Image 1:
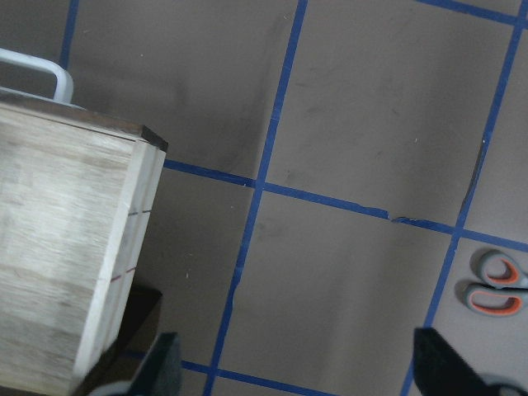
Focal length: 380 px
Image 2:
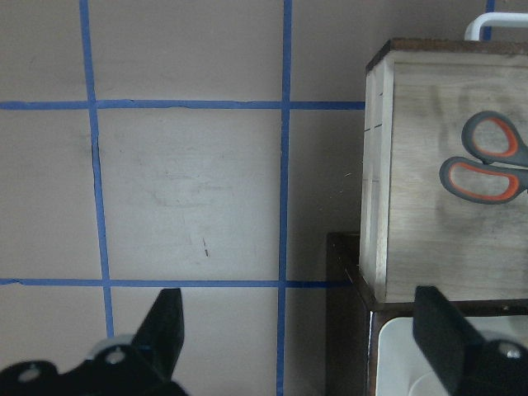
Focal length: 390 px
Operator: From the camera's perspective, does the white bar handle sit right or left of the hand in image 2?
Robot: right
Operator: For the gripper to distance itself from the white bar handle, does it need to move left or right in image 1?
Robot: right
